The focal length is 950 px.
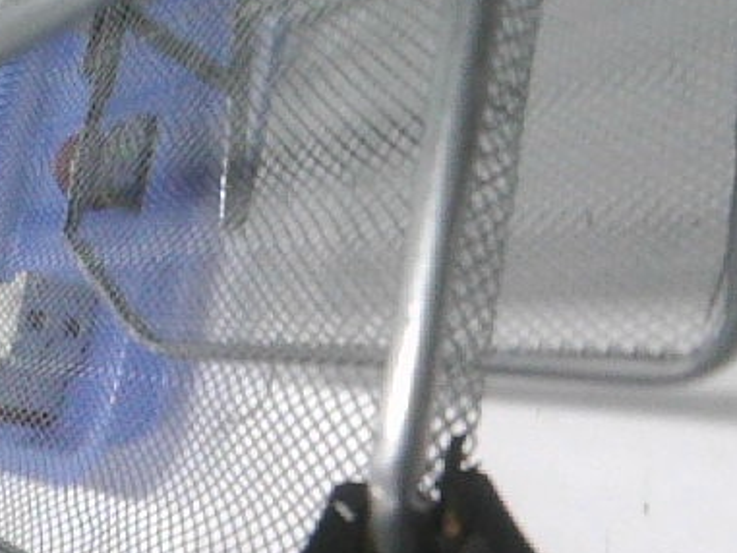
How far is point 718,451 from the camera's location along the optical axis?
0.681 ft

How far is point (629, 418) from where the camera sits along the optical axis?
227mm

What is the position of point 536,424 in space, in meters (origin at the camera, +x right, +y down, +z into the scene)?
(0.044, 0.039, 0.247)

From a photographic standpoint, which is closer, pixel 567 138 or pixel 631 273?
pixel 631 273

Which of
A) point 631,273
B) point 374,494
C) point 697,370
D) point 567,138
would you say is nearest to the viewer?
point 374,494

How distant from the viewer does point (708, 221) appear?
221 mm

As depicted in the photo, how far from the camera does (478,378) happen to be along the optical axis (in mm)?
127

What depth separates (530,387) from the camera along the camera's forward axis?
0.825 ft

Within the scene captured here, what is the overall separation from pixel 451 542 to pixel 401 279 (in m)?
0.030

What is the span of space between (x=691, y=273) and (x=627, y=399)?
0.111 ft

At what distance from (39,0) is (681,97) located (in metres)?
0.160

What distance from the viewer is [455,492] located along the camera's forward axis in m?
0.106

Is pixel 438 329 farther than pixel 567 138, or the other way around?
pixel 567 138

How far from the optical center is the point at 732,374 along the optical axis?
0.210 meters

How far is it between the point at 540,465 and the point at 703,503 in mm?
46

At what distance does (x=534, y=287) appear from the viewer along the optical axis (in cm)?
25.9

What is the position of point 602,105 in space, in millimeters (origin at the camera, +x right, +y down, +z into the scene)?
(62, -45, 251)

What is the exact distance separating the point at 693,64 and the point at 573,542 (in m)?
0.120

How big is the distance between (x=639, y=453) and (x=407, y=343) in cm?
13.4

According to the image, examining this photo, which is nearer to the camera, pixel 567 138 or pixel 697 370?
pixel 697 370

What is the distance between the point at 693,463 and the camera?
0.693ft

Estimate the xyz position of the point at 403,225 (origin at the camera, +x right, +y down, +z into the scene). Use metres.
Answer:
(0.011, -0.016, 0.296)

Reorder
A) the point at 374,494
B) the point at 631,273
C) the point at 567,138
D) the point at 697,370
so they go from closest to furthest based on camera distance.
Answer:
the point at 374,494
the point at 697,370
the point at 631,273
the point at 567,138
